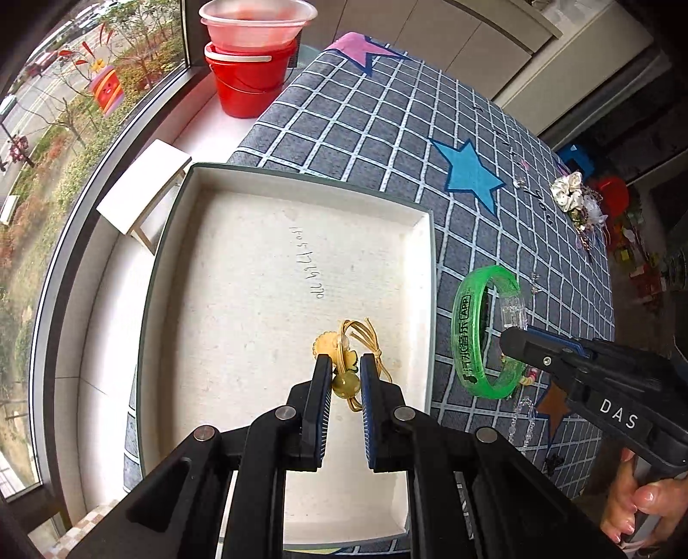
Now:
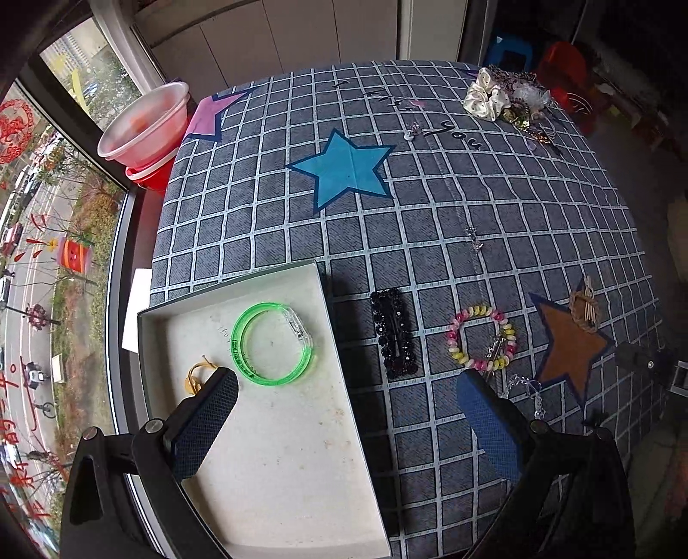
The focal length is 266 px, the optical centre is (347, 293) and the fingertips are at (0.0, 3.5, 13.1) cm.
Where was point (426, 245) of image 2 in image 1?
[508, 268]
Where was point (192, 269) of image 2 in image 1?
[309, 157]
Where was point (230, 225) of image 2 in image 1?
[367, 147]
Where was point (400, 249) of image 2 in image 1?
[494, 260]
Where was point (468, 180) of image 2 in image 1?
[540, 241]
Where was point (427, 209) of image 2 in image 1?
[516, 243]
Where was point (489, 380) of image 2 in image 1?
[514, 392]
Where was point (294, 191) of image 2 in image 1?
[432, 162]
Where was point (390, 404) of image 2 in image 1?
[452, 380]
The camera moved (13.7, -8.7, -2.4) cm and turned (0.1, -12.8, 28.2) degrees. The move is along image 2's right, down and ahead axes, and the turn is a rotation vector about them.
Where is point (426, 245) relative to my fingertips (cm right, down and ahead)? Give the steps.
In image 1: (508, 268)
Lens distortion: too large to triangulate
Depth ≈ 26.1 cm
Right of the camera ≈ 8.2 cm
Down from the camera ≈ -5.0 cm
Offset = (right, down, depth) - fingertips = (8.2, -5.0, 26.1) - (0.0, 3.5, 13.1) = (8.2, -8.5, 13.0) cm
Would closing now pinch that exact spot? no
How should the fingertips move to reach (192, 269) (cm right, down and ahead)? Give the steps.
In image 1: (309, 157)
Lens distortion: too large to triangulate
Depth ≈ 27.4 cm
Right of the camera ≈ -18.2 cm
Down from the camera ≈ -2.9 cm
Offset = (right, down, depth) - fingertips = (-18.2, -2.9, 27.4) - (0.0, 3.5, 13.1) = (-18.2, -6.4, 14.3) cm
Would closing now pinch that exact spot? no
